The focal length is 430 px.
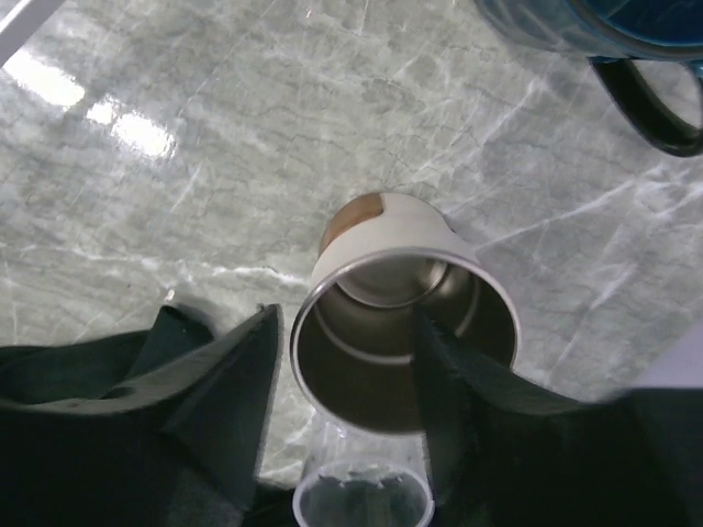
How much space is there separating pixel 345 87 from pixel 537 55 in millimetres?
82

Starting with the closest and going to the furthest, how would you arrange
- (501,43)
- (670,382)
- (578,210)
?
(501,43), (578,210), (670,382)

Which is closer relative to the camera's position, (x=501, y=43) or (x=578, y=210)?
(x=501, y=43)

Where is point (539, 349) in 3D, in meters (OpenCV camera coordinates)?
(0.103, 0.051, 0.247)

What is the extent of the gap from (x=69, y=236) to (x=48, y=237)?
0.035 feet

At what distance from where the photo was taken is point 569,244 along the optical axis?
218 mm

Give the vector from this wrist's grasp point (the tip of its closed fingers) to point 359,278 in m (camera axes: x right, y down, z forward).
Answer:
(0.005, -0.010, 0.072)

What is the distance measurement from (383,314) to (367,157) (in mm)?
80

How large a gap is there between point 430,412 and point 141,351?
0.595ft

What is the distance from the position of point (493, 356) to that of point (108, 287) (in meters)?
0.195

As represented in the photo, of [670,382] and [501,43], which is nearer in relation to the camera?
[501,43]

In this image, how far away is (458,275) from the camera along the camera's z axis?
20.5 cm

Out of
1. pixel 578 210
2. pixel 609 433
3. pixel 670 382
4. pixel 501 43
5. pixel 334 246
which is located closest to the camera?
pixel 609 433

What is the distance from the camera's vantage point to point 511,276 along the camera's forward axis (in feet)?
0.741

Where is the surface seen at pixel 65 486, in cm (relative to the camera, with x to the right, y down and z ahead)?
(-3.2, 2.5, 4.6)

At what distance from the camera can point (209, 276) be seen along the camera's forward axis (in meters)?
0.224

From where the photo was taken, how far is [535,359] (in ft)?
0.819

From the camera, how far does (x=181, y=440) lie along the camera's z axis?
6.7 centimetres

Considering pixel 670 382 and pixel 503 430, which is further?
pixel 670 382

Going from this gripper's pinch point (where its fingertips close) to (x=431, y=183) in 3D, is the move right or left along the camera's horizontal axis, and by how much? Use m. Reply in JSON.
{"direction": "right", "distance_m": 0.039}

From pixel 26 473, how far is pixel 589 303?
0.816 feet

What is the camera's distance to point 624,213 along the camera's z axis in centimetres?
21.2

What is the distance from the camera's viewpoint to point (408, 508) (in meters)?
0.269

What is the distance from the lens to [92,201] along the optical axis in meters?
0.206

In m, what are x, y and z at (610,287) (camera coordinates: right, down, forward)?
(0.134, 0.014, 0.230)

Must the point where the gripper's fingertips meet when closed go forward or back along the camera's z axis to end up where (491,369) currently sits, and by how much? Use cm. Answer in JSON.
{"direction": "back", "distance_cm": 6.0}

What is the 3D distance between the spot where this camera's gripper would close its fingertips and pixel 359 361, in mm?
46
